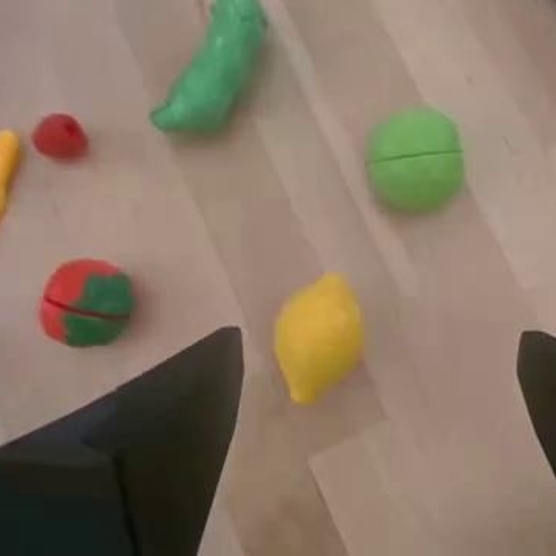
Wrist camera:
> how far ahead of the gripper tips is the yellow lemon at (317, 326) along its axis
Approx. 10.5 centimetres.
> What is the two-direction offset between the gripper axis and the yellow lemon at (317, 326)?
It's 2.0 centimetres to the left and 4.5 centimetres down.
